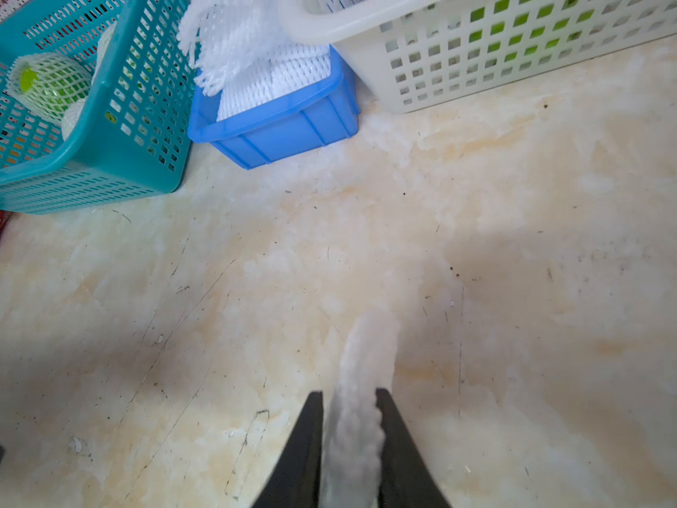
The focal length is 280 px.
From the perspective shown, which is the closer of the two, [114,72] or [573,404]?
[573,404]

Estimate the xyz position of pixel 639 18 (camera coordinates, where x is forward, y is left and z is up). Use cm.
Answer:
(15.1, -16.4, 12.0)

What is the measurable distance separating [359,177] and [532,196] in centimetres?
12.0

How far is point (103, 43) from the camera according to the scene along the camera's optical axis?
316 millimetres

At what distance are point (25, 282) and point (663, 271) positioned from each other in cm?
63.1

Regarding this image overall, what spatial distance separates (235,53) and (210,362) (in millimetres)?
217

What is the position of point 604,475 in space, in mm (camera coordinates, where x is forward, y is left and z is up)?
(133, -124, -97)

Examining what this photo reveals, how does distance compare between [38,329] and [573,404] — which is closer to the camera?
[573,404]

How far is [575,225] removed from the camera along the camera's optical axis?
0.164 m

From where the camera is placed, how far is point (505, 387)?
15.6 cm

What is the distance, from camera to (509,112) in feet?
0.648

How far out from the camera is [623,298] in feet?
0.483

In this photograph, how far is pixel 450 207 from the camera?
0.195 m

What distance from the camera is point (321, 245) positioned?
225 millimetres

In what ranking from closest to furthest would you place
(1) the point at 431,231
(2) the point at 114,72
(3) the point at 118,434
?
1. (1) the point at 431,231
2. (2) the point at 114,72
3. (3) the point at 118,434

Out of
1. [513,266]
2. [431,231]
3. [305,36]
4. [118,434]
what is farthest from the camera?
[118,434]

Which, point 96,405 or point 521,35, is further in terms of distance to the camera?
point 96,405

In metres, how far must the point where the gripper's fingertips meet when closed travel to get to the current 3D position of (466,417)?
0.101

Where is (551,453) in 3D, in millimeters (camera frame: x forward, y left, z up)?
(142, -106, -93)

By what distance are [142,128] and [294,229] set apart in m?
0.167

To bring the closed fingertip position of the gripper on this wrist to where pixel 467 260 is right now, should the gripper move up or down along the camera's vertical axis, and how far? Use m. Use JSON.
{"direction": "up", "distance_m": 0.046}

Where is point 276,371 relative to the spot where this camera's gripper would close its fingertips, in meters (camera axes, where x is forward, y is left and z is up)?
(0.115, 0.047, -0.031)

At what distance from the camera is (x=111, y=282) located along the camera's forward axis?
31.3 centimetres

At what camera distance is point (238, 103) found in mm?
237

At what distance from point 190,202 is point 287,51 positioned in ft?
0.561

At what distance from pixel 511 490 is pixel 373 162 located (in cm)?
20.8

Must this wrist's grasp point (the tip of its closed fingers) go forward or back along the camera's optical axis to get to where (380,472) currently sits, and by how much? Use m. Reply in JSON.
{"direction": "back", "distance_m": 0.025}
